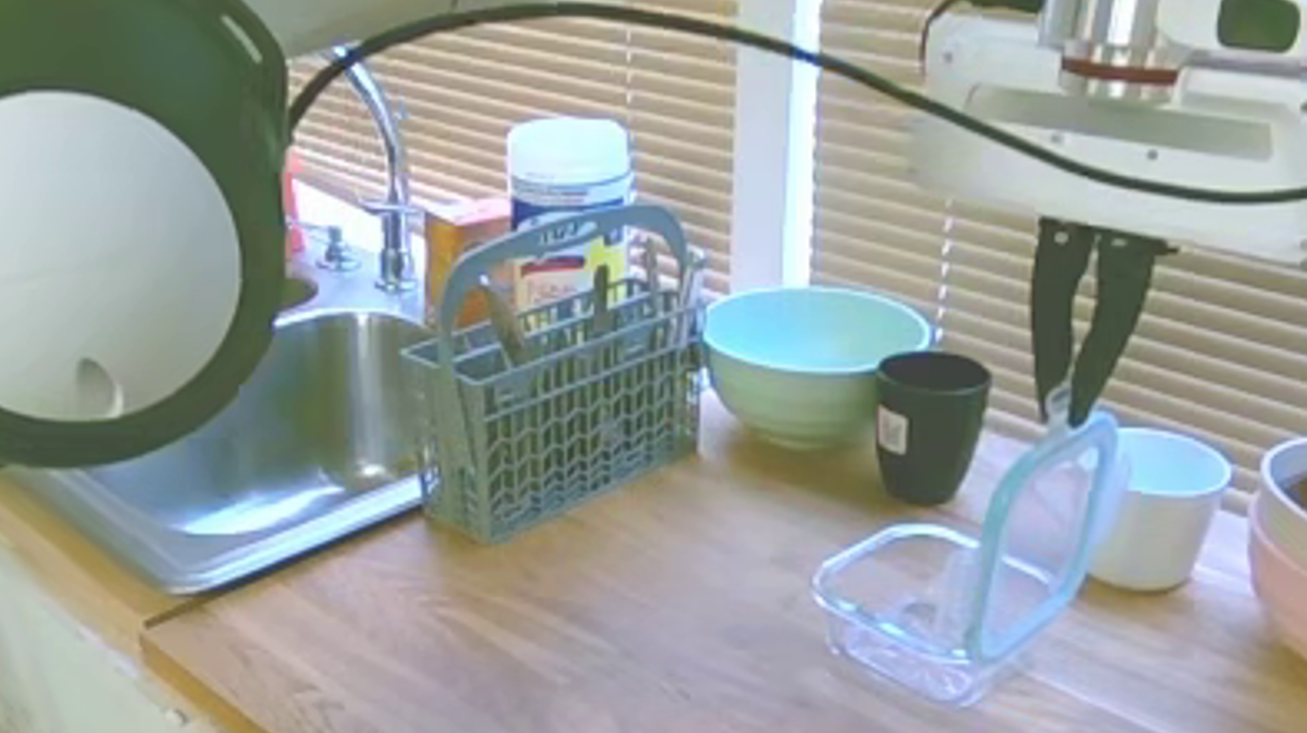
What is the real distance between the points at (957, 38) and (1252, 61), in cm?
13.8
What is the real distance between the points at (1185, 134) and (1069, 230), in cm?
6.7
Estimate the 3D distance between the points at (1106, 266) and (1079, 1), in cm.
11.8
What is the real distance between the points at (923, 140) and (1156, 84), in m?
0.12
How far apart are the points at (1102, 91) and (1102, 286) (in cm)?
8.6
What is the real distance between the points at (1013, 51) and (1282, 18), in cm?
12.0
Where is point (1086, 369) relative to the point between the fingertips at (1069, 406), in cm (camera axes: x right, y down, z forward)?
0.1, -1.5, -2.3
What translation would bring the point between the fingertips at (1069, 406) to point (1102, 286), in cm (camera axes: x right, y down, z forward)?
0.2, -5.1, -4.1
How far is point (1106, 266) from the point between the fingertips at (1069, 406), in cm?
7.4
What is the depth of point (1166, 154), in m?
0.55
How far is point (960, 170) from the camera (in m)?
0.62
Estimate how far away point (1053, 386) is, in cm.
62.9
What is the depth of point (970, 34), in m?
0.59
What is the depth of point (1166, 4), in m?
0.51
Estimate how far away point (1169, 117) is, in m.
0.55
